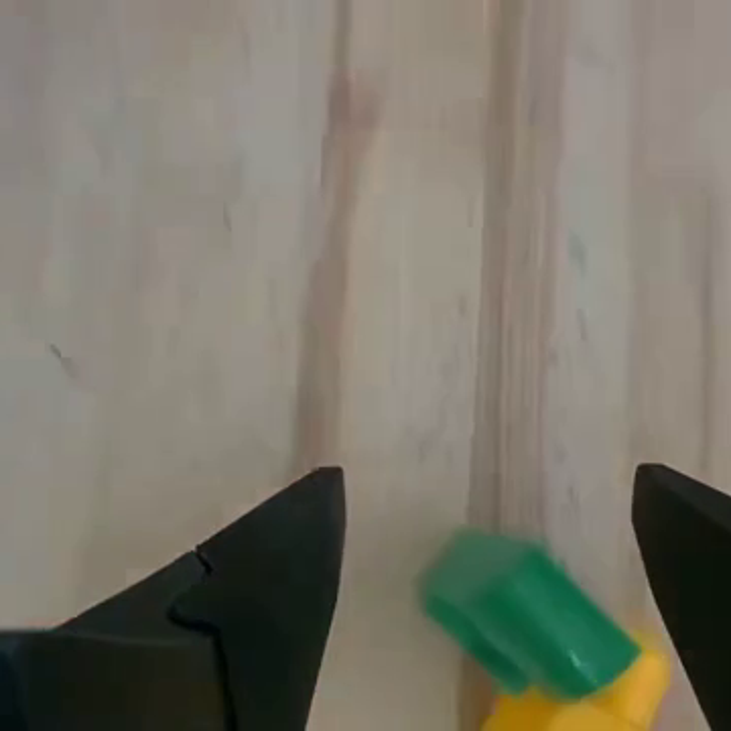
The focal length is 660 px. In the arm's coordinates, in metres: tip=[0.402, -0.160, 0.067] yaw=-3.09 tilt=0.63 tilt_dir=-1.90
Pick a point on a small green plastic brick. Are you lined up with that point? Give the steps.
Small green plastic brick: pixel (524, 614)
Where the gripper would land if lowered straight down: (395, 502)
Gap right in the image ≈ 0.016 m
Gap up in the image ≈ -0.024 m
Image right, in the arm's axes = (cos(yaw), sin(yaw)) = (cos(-3.09), sin(-3.09)) = (-0.999, -0.052)
Image up, in the arm's axes = (-sin(yaw), cos(yaw)) = (0.052, -0.999)
Move = gap right * image right + gap up * image up = 0.016 * (-0.999, -0.052) + (-0.024) * (0.052, -0.999) = (-0.017, 0.023) m
Target = tip + move = (0.402, -0.160) + (-0.017, 0.023) = (0.385, -0.137) m
Length of the move = sqrt((-0.017)^2 + 0.023^2) = 0.029 m
Lined up (within 0.02 m)? 0.029 >= 0.02, so no
